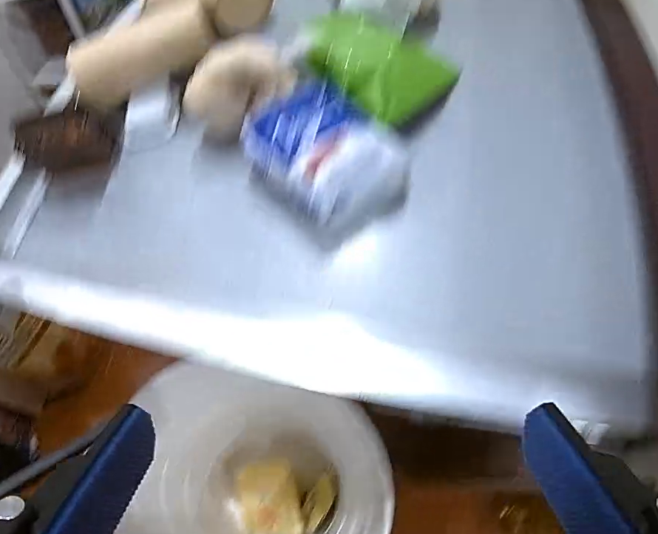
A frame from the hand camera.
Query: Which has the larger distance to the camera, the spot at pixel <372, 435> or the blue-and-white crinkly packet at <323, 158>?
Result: I'd go with the spot at pixel <372, 435>.
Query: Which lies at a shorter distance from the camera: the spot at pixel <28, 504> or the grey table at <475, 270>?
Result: Going with the spot at pixel <28, 504>.
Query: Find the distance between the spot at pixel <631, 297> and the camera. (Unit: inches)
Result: It's roughly 7.7 inches from the lens.
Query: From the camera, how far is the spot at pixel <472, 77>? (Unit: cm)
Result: It's 27.2 centimeters away.
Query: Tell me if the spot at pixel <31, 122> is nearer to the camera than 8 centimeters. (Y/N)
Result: N
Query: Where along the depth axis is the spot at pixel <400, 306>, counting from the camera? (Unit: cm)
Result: The camera is 20.0 centimeters from the spot at pixel <400, 306>.
